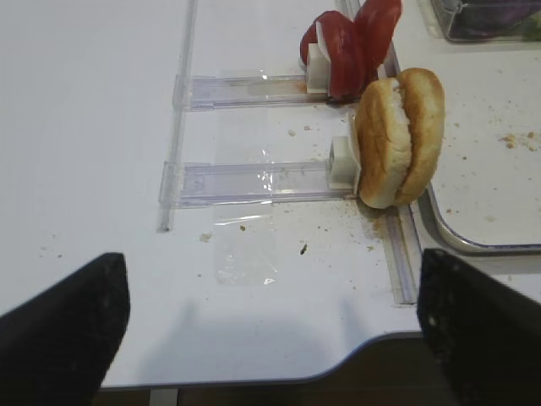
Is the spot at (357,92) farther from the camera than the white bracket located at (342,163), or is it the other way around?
That's the spot at (357,92).
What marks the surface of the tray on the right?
Scattered brownish crumbs
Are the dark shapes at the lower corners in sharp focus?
No, they look blurry.
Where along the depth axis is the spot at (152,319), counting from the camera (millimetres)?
The spot at (152,319) sits about 274mm away.
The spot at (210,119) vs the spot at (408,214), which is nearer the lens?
The spot at (408,214) is closest.
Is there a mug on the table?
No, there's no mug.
